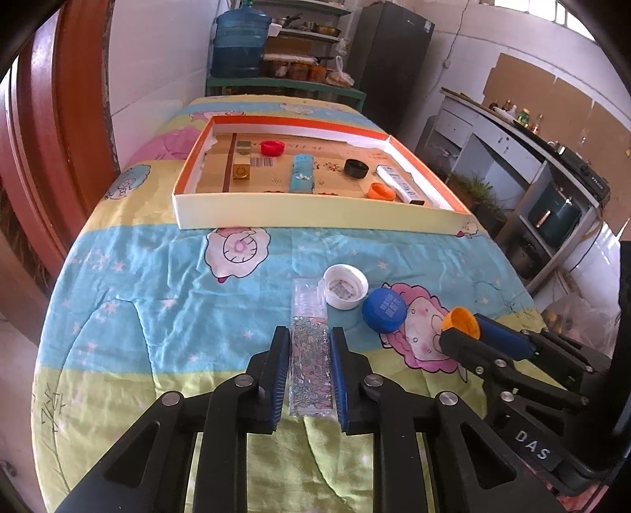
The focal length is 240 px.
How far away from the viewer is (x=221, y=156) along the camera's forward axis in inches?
10.16

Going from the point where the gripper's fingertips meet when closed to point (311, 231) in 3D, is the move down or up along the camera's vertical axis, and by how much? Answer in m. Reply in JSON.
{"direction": "up", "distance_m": 0.068}

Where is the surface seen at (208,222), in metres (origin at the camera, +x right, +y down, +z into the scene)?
(-0.081, -0.038, 0.177)

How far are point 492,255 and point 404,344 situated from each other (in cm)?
21.2

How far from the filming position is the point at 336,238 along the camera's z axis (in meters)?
0.201

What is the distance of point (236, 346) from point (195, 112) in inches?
20.85

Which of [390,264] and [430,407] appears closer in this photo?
[430,407]

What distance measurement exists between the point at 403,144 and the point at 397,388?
2.760 m

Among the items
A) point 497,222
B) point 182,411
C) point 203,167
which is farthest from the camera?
point 497,222

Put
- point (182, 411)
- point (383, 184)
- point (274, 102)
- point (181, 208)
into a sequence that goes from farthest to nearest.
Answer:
1. point (274, 102)
2. point (383, 184)
3. point (181, 208)
4. point (182, 411)

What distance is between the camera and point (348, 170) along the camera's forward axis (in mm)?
280

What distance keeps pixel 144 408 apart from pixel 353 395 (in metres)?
0.109

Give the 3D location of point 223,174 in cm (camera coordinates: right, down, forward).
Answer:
(-9.4, -10.3, 23.5)

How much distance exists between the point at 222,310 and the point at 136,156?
0.291 metres

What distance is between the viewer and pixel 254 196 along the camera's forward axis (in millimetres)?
169

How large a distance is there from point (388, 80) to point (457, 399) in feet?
8.252

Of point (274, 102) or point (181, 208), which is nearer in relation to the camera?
point (181, 208)

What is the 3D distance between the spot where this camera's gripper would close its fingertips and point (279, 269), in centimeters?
5.8

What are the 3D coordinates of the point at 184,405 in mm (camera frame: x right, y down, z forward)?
(-42, 45, 64)

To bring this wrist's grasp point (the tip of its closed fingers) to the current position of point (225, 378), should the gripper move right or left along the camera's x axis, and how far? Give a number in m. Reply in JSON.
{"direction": "left", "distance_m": 0.045}

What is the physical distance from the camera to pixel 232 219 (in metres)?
0.181

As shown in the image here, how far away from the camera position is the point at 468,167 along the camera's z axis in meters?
1.226

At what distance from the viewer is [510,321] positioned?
18.6 cm

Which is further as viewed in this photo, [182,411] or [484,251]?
[484,251]

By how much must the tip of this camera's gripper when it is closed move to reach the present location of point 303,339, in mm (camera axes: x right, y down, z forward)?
(-4, -1, -14)

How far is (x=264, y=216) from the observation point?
0.609ft

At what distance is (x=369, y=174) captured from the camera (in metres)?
0.298
